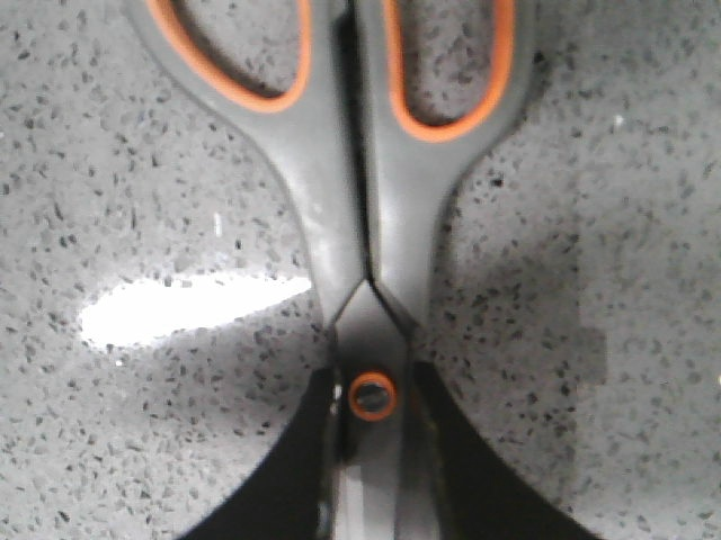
**Question:** Which object has the greater depth, the point at x=488, y=486 or the point at x=472, y=339?
**Answer:** The point at x=472, y=339, I'd say.

**Question:** At what distance from the camera does the point at x=301, y=392 appear?
**Answer:** It's roughly 124 millimeters from the lens.

**Question:** is the point at x=487, y=334 closer than 51 millimeters to the camera
**Answer:** No

**Question:** What distance is the point at x=526, y=168 from the camera at?
**Answer:** The point at x=526, y=168 sits about 117 millimeters away.

**Question:** Calculate the distance from the point at x=487, y=334 to the point at x=18, y=469.
**Answer:** 112 millimeters or so.

**Question:** Range to the point at x=18, y=469?
**Answer:** 128 millimeters, roughly.

